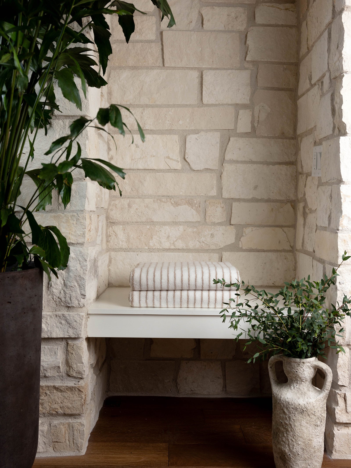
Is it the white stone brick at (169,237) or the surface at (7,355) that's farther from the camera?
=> I'd go with the white stone brick at (169,237).
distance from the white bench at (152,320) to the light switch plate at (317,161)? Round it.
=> Around 0.8 m.
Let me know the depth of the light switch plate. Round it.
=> That's 2.0 m.
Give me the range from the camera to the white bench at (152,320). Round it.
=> That's 1.9 m.
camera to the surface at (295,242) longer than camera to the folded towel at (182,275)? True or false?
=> True
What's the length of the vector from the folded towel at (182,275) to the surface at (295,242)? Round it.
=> The distance is about 0.6 m.
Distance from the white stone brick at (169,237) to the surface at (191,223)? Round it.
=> I get 0.1 m.
